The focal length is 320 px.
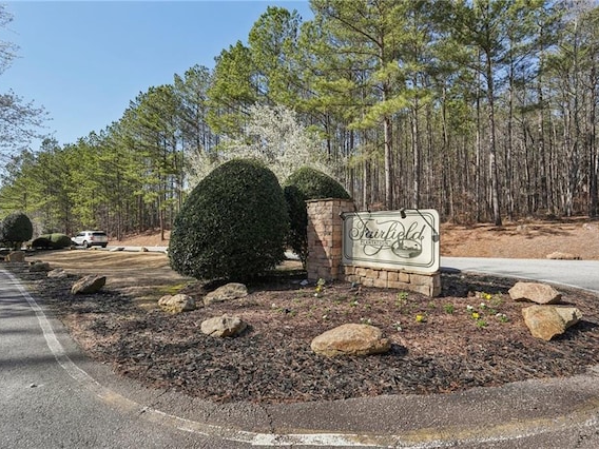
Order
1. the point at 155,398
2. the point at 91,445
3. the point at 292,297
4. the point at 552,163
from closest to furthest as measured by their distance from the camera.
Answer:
the point at 91,445, the point at 155,398, the point at 292,297, the point at 552,163

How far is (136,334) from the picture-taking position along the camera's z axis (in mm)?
3712

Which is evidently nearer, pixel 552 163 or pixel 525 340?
pixel 525 340

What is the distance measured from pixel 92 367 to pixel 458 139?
97.7ft

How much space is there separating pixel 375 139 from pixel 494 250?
42.1ft

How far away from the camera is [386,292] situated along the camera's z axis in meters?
4.92

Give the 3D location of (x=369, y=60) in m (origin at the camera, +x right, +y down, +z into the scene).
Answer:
(3.29, -7.72, 15.18)

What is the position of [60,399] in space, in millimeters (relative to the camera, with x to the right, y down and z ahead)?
(-1754, 1287, 2359)

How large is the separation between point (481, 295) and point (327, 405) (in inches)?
135

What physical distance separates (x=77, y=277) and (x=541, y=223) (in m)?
18.4

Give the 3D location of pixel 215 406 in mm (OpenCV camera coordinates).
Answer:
(-583, 1262, 2237)

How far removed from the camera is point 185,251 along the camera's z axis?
570 cm

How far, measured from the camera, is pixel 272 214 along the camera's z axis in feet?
19.4

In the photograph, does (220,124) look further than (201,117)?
No

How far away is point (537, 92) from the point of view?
65.7 feet

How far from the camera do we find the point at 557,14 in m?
14.7

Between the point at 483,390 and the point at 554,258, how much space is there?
10627 millimetres

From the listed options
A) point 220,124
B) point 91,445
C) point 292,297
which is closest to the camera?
point 91,445

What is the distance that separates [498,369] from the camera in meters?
2.67

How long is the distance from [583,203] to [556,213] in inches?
62.4

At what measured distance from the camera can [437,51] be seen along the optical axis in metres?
15.7

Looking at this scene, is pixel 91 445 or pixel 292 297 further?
pixel 292 297

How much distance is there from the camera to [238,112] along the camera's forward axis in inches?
756
